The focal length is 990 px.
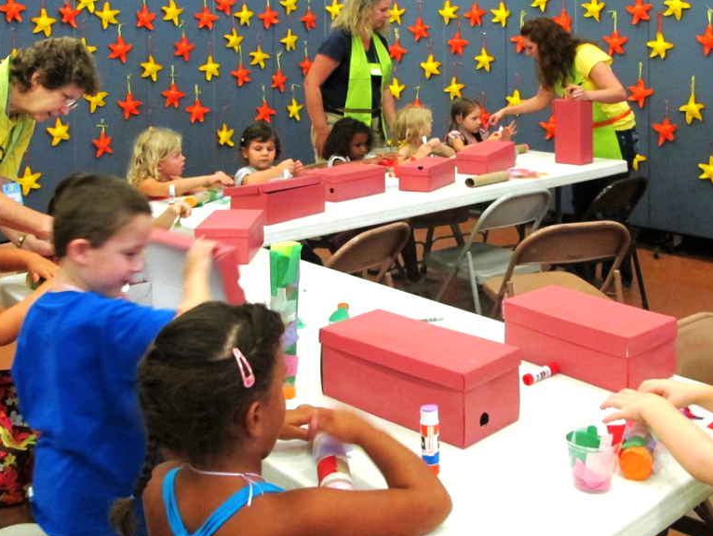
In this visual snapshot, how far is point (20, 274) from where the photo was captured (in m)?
3.06

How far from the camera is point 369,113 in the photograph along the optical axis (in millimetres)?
5311

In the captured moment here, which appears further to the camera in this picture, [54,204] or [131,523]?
[54,204]

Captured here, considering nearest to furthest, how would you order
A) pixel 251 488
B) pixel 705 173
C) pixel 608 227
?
pixel 251 488, pixel 608 227, pixel 705 173

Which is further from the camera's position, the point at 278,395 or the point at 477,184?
the point at 477,184

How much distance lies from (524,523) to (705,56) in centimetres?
464

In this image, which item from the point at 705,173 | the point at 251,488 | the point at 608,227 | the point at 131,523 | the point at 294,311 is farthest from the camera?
the point at 705,173

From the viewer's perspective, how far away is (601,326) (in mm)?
1917

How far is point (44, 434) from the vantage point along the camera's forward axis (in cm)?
188

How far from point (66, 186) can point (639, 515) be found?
1495mm

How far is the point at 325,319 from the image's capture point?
8.07ft

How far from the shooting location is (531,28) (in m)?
4.90

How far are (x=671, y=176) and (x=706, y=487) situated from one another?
14.8ft

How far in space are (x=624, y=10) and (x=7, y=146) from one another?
3950mm

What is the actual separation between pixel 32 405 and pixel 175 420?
601 millimetres

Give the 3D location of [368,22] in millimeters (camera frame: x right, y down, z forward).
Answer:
(60, -1246, 5071)

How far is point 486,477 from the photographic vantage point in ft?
5.28

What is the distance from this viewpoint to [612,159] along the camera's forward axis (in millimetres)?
4926

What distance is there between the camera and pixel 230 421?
54.8 inches

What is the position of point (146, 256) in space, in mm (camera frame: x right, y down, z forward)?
(-482, -25, 2293)

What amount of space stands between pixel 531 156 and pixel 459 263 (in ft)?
4.30

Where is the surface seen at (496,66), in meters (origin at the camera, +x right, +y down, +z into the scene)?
(0.93, -1.34, 6.60)
